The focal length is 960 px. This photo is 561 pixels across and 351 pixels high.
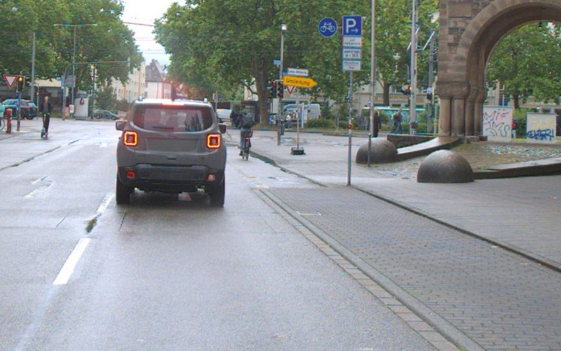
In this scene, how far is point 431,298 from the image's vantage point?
316 inches

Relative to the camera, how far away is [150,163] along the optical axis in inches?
585

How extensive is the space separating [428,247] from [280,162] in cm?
1914

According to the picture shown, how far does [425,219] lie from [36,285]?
24.9 ft

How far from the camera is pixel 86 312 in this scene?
7140 millimetres

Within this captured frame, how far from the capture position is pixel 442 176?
22574 mm

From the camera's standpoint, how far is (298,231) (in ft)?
41.0

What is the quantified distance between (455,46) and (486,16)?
1.46 meters

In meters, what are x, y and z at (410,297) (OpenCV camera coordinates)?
(1.07, 0.96, 8.23)

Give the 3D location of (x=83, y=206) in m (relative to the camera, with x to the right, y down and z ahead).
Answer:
(-3.01, 0.46, 14.64)

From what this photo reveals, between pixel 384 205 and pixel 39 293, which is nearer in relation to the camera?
pixel 39 293

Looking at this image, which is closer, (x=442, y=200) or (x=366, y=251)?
(x=366, y=251)

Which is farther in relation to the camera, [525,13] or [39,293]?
[525,13]

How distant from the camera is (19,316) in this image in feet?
22.4

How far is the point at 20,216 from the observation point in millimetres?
13201

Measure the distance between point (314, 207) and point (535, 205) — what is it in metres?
3.60

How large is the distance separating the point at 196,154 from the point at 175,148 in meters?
0.33

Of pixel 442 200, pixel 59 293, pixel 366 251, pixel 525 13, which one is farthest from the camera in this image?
pixel 525 13

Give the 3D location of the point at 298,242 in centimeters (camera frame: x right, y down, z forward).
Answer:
(20, 75, 1160)

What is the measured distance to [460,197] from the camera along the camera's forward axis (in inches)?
700

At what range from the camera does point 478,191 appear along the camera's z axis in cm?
1904

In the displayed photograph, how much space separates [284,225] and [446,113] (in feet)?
74.4

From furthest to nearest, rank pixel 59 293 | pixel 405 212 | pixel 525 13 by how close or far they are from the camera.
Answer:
pixel 525 13 → pixel 405 212 → pixel 59 293
